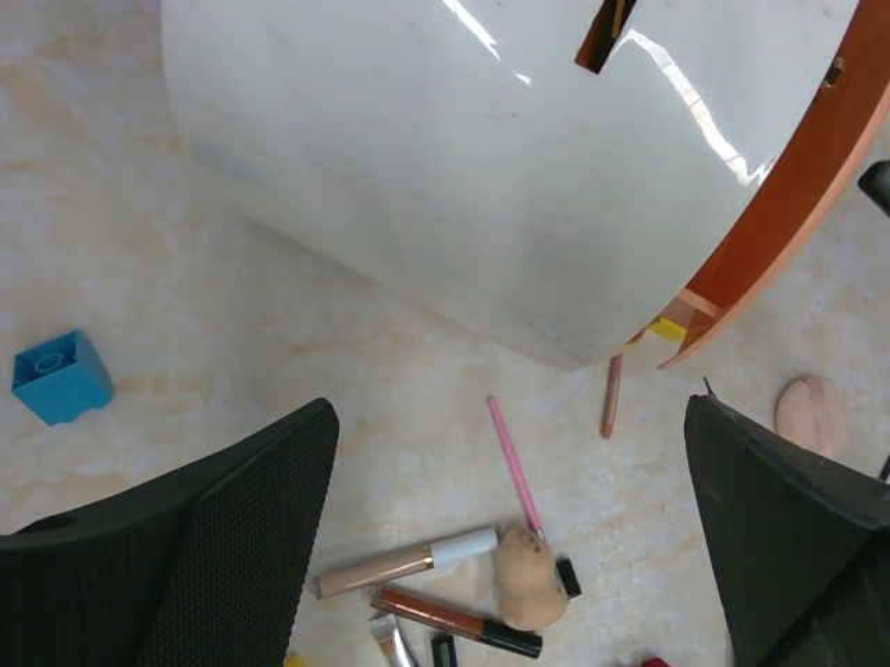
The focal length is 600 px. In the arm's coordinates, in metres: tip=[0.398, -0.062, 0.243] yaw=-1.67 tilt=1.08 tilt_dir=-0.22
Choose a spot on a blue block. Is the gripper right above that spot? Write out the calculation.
Blue block: at (60, 375)
Spot straight below the gripper: (422, 436)
Offset right in the picture ≈ -0.182 m
Offset up in the picture ≈ 0.025 m
Picture right, in the arm's axes = (cos(yaw), sin(yaw)) = (cos(-1.67), sin(-1.67)) = (-0.099, -0.995)
Picture up, in the arm's axes = (-sin(yaw), cos(yaw)) = (0.995, -0.099)
Move = offset right × picture right + offset up × picture up = -0.182 × (-0.099, -0.995) + 0.025 × (0.995, -0.099) = (0.043, 0.179) m
New position = tip + move = (0.398, -0.062) + (0.043, 0.179) = (0.441, 0.117) m
Distance to move = √(0.043² + 0.179²) = 0.184 m
Lined up (within 0.02 m)? 0.184 ≥ 0.02, so no
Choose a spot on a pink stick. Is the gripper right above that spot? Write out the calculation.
Pink stick: at (494, 409)
Spot straight below the gripper: (422, 436)
Offset right in the picture ≈ 0.043 m
Offset up in the picture ≈ 0.017 m
Picture right, in the arm's axes = (cos(yaw), sin(yaw)) = (cos(-1.67), sin(-1.67)) = (-0.099, -0.995)
Picture up, in the arm's axes = (-sin(yaw), cos(yaw)) = (0.995, -0.099)
Move = offset right × picture right + offset up × picture up = 0.043 × (-0.099, -0.995) + 0.017 × (0.995, -0.099) = (0.013, -0.044) m
New position = tip + move = (0.398, -0.062) + (0.013, -0.044) = (0.411, -0.106) m
Distance to move = √(0.013² + (-0.044)²) = 0.046 m
Lined up (within 0.02 m)? 0.046 ≥ 0.02, so no
